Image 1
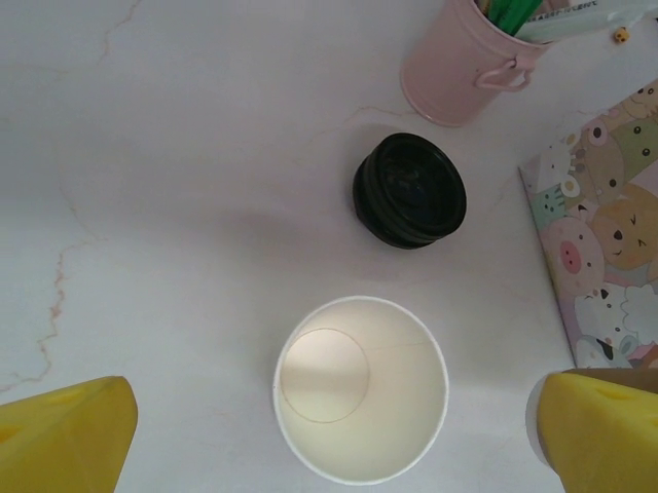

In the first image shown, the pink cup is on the right.
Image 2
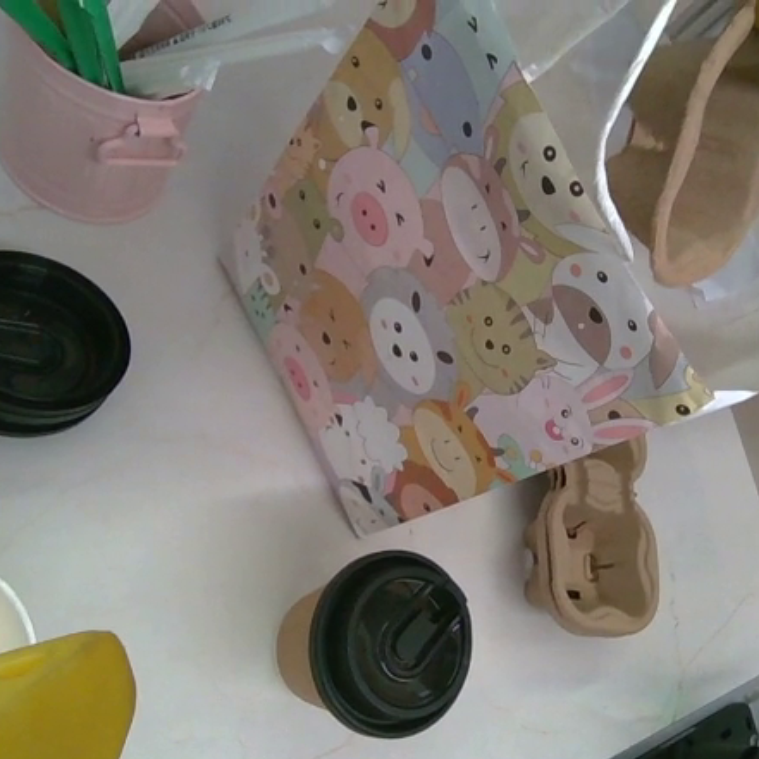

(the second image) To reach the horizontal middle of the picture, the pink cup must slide right.
